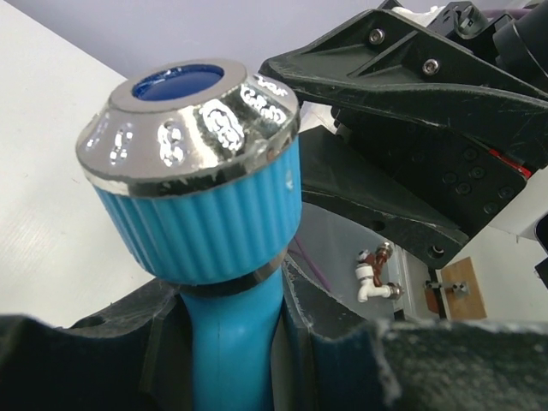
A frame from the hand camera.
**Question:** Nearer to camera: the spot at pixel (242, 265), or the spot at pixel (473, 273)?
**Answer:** Out of the spot at pixel (242, 265) and the spot at pixel (473, 273), closest to the camera is the spot at pixel (242, 265).

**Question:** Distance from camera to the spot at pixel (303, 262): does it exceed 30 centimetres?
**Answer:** yes

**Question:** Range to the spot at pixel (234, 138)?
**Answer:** From the viewpoint of this photo, the spot at pixel (234, 138) is 6.5 centimetres away.

